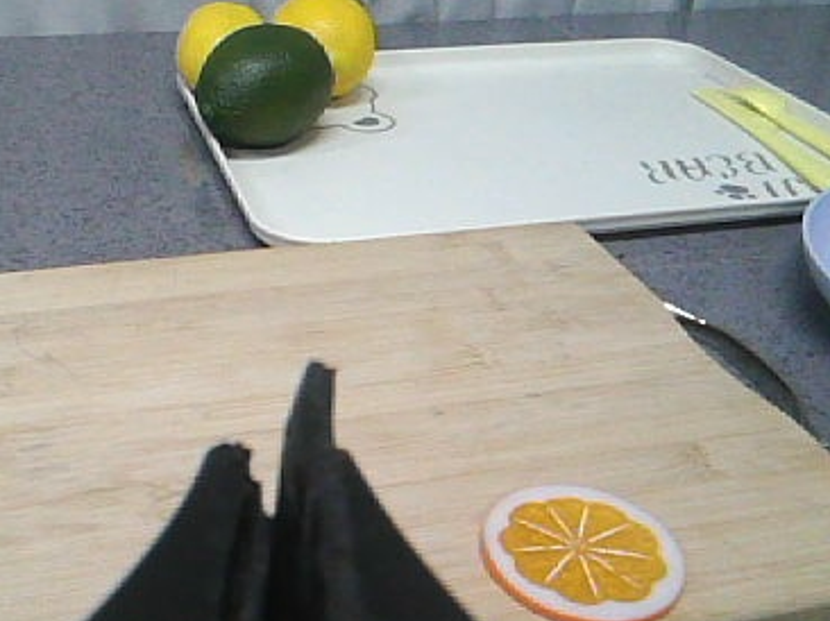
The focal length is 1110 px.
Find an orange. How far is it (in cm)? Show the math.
Position in the image: (583, 556)
Endpoints: (484, 558), (681, 558)
Apparent size = 681 - 484 = 197 px
True size ≈ 5.8 cm
Depth = focal length × true size / apparent size = 1110 × 5.8 / 197 = 32.7 cm
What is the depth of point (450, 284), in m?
0.474
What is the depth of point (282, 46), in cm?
60.7
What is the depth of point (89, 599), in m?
0.310
